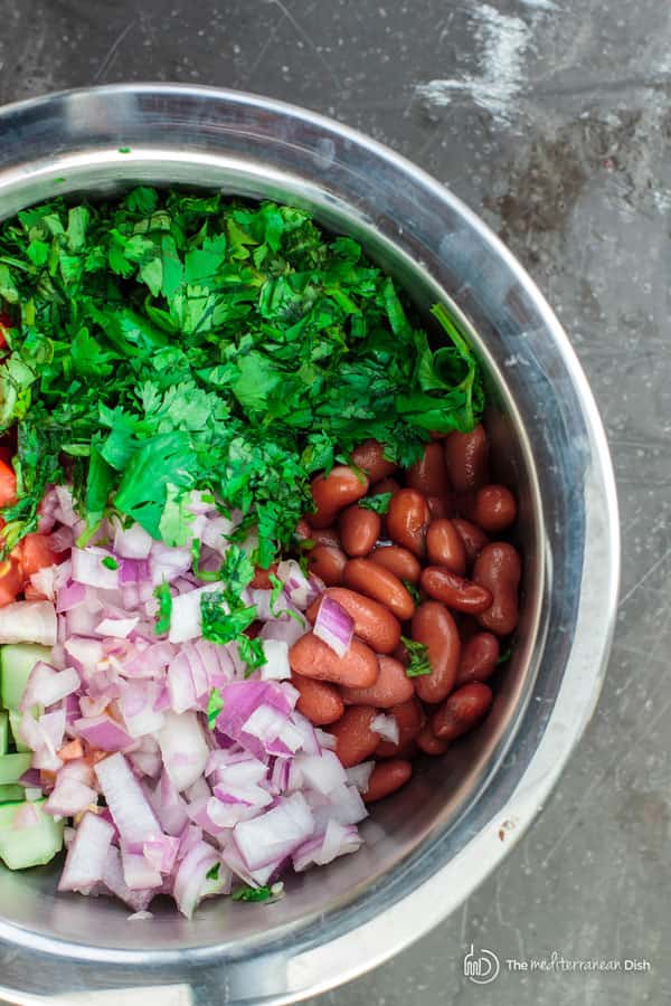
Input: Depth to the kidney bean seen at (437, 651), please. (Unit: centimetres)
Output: The depth is 26.9 centimetres.
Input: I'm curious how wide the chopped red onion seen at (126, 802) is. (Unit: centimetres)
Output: I'd say 0.7 centimetres.
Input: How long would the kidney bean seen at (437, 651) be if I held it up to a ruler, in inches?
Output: It's about 0.7 inches long.
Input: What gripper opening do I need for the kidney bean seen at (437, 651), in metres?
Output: It's about 0.008 metres across.
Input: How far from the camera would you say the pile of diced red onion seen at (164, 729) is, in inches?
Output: It's 10.7 inches away.
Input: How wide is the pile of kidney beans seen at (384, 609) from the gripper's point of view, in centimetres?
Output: That'd be about 4.0 centimetres.
